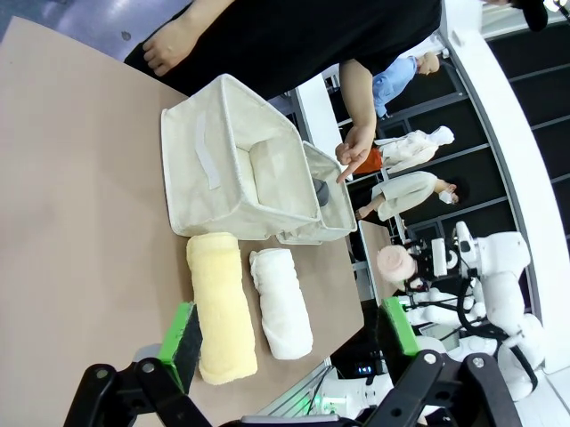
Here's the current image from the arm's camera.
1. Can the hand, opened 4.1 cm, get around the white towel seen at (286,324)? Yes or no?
No.
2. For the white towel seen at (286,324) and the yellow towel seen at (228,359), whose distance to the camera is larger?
white towel
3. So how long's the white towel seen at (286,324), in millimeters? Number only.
206
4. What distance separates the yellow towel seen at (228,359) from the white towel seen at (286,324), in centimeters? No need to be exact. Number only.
18
